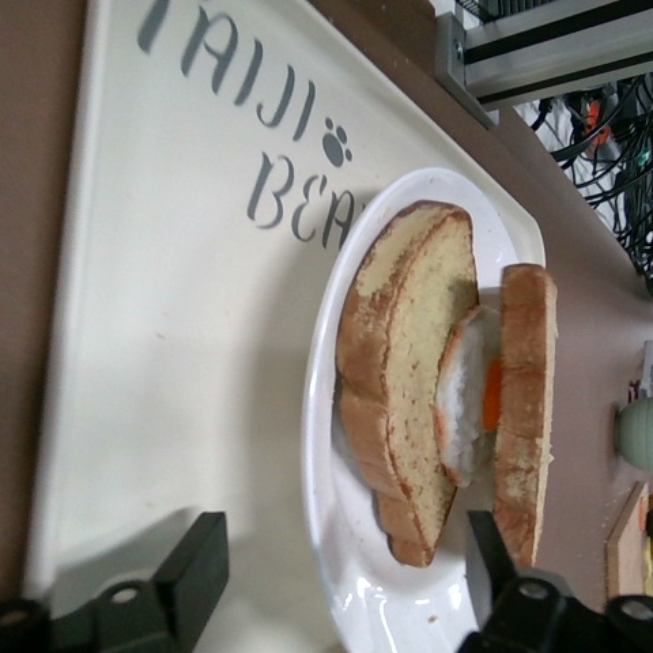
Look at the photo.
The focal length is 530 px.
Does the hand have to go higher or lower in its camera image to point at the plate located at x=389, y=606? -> Down
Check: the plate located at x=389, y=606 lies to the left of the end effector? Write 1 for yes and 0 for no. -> 0
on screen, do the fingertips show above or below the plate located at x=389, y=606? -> Above
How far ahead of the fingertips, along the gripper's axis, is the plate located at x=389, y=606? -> Approximately 1.6 inches
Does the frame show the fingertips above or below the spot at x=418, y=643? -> Above
